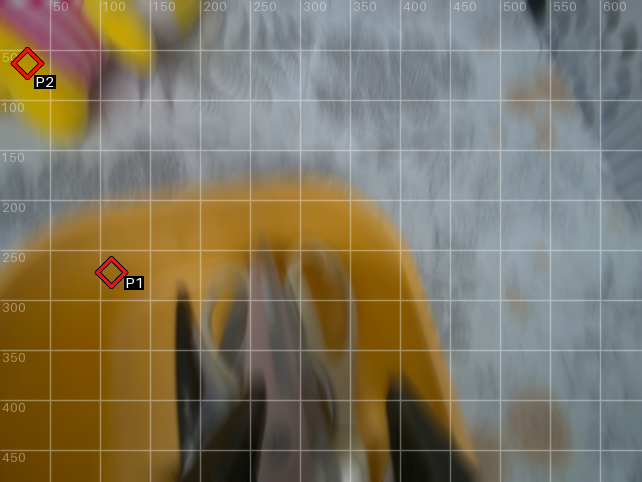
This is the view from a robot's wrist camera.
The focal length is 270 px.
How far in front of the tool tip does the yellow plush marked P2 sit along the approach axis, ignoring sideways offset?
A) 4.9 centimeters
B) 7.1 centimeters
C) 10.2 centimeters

C

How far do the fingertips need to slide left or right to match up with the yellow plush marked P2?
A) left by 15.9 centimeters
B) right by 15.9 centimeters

A

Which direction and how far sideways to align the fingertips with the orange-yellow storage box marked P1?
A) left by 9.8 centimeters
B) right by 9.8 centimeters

A

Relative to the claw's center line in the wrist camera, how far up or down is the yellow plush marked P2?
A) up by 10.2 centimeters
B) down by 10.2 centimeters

A

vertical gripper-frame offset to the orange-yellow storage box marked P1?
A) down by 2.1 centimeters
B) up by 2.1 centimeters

B

